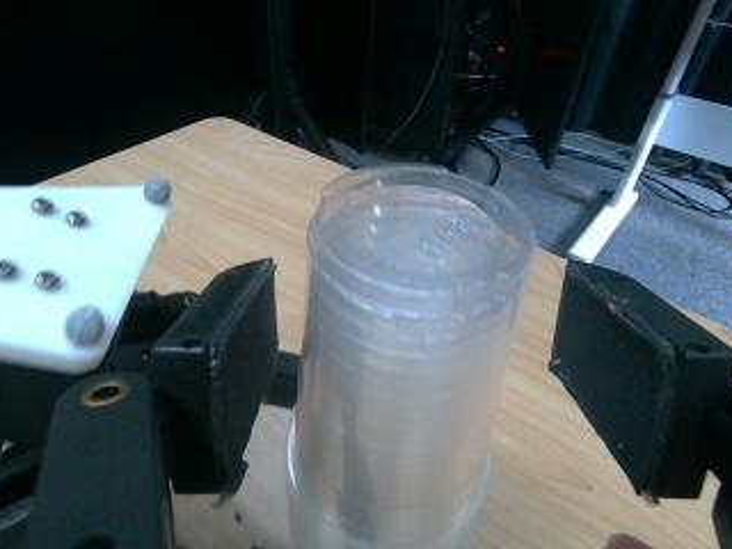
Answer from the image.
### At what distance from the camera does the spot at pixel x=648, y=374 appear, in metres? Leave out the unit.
0.072

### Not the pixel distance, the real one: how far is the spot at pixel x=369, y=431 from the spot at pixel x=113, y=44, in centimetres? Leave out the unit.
129.2

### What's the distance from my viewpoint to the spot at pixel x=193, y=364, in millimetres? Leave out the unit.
67

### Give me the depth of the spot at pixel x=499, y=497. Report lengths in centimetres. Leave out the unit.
25.8

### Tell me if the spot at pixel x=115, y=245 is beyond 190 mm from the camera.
No

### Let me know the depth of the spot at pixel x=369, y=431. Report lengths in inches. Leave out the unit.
4.8

